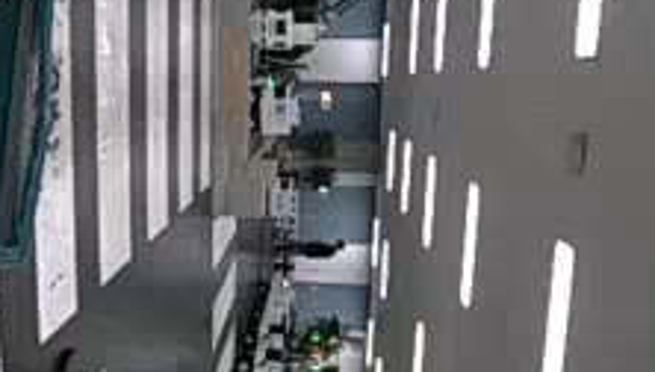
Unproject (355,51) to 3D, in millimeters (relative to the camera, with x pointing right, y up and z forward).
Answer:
(512, 2687, 13026)

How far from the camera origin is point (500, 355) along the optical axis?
556.2 centimetres

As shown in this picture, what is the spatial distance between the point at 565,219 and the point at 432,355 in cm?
409.2

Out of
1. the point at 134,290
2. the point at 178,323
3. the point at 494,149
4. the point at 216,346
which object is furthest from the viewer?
the point at 216,346

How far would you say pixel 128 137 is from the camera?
3.586 m

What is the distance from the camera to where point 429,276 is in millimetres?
8575

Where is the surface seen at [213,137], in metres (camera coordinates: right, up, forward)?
(-1.221, 0.519, 6.737)

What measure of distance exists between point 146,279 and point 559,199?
2765 mm

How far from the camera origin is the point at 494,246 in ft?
19.432

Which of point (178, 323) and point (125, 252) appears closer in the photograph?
point (125, 252)

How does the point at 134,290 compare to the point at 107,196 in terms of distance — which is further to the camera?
the point at 134,290

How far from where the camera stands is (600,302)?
381.2 cm

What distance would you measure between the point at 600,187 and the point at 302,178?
9.297m

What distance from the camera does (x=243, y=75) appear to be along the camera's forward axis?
7.509 metres

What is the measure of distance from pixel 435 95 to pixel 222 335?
13.621ft

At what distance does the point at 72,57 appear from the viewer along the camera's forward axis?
106.28 inches

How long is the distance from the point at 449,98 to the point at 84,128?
5688 mm

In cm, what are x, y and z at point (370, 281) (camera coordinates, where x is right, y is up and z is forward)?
(82.6, -197.3, 1339.8)

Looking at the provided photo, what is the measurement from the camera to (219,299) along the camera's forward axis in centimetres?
752.2

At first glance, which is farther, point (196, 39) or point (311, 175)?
point (311, 175)

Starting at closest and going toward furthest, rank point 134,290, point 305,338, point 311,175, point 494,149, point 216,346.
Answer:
point 134,290 < point 494,149 < point 216,346 < point 305,338 < point 311,175

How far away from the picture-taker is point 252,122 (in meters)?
9.190

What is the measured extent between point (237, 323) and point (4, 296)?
7.537 metres
